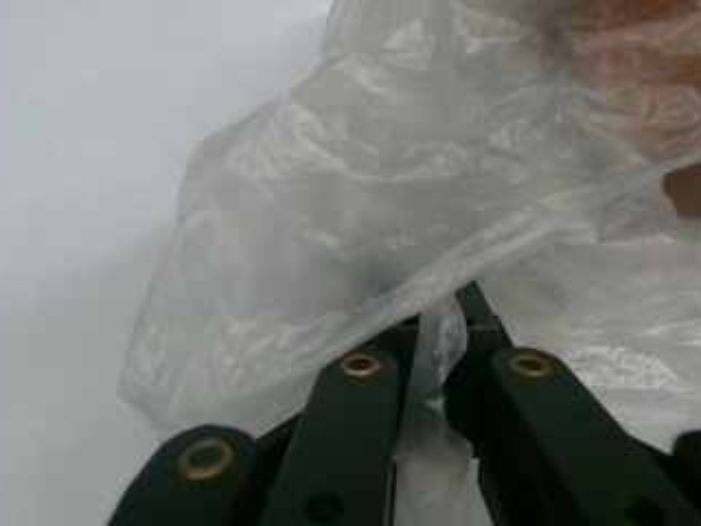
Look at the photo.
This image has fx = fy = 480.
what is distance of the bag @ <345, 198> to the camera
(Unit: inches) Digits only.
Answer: 4.5
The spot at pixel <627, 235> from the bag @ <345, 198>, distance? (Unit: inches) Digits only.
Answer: 3.0
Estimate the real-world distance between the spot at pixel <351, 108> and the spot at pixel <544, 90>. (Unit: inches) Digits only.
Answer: 2.1
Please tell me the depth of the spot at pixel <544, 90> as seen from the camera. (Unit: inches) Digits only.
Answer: 5.1
